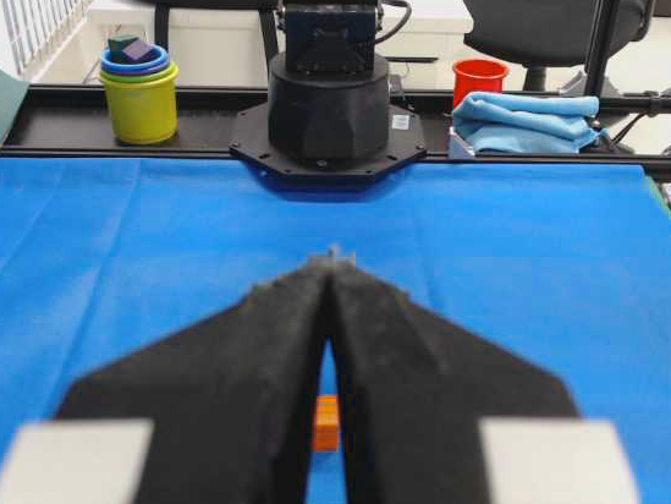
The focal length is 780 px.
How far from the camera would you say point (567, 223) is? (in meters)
0.673
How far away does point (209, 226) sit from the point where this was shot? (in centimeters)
65.0
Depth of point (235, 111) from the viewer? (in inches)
34.5
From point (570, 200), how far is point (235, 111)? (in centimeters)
38.3
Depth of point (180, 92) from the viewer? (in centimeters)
87.9
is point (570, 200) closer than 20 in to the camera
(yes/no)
no
